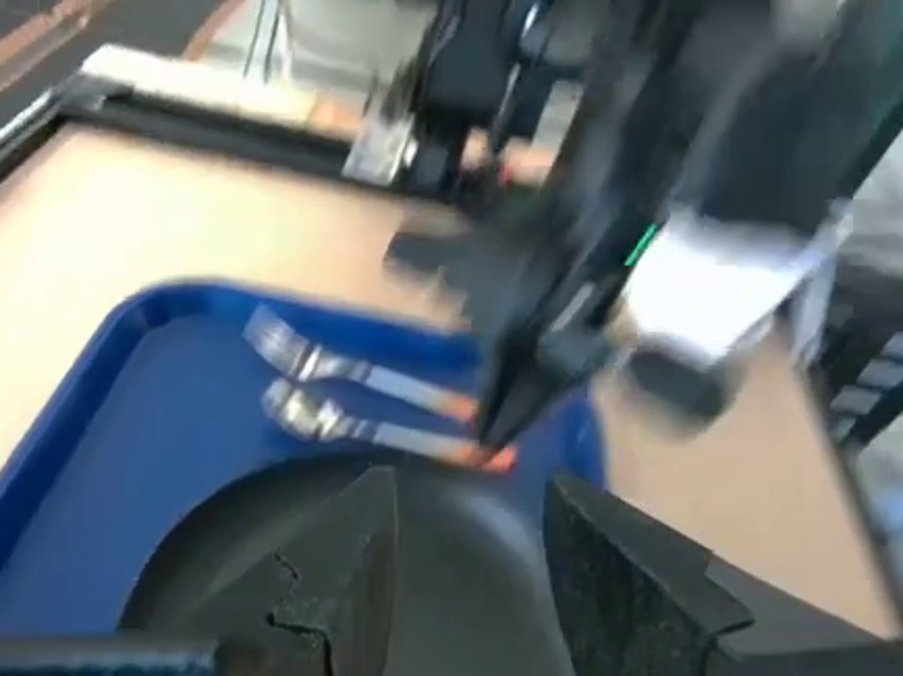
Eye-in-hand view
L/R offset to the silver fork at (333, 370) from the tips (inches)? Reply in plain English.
The left/right displacement of the silver fork at (333, 370) relative to the tool tip is 3.0 in to the left.
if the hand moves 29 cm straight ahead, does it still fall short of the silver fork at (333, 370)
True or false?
True.
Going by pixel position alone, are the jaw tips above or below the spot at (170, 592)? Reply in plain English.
The jaw tips appear above the spot at (170, 592) in the photo.
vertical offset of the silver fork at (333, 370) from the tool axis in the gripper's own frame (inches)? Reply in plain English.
In the gripper frame, the vertical correction needed to align with the silver fork at (333, 370) is 4.9 in down.
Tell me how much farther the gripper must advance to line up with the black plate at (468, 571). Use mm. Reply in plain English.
For the fingertips to be even with the black plate at (468, 571), the arm must advance 241 mm.
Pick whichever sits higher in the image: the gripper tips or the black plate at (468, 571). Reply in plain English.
The gripper tips are higher in the image.
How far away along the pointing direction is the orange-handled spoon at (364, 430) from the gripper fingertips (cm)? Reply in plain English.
The gripper's remaining advance to be level with the orange-handled spoon at (364, 430) is 36.0 cm.
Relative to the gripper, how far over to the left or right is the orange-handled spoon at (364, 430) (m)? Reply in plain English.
Compared with the fingertips, the orange-handled spoon at (364, 430) sits off to the side by 0.046 m to the left.
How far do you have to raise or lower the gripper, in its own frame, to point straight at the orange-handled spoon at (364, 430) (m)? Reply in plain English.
The up/down move of the end effector in its own frame that lines it up with the orange-handled spoon at (364, 430) is 0.151 m down.
